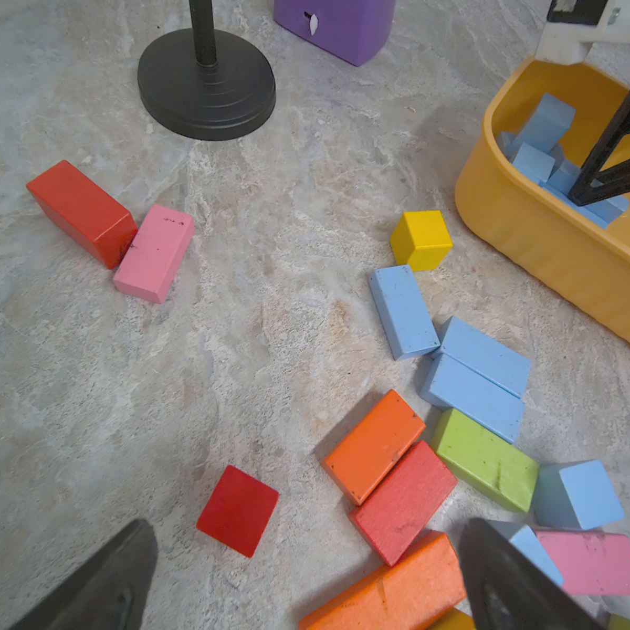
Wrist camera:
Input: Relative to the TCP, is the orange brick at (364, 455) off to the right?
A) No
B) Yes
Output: B
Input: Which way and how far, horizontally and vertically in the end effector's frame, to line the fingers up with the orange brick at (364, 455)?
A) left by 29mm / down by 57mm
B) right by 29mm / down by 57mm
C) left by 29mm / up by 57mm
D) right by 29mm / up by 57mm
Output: B
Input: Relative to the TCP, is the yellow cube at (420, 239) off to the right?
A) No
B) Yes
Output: B
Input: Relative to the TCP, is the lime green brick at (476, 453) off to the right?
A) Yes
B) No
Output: A
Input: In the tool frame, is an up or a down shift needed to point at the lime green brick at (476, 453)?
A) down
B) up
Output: A
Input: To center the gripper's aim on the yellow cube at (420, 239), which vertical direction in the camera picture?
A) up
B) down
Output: A
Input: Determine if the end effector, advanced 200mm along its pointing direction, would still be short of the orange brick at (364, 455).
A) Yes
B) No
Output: B
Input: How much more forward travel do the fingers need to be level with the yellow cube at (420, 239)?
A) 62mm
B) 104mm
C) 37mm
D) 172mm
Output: D
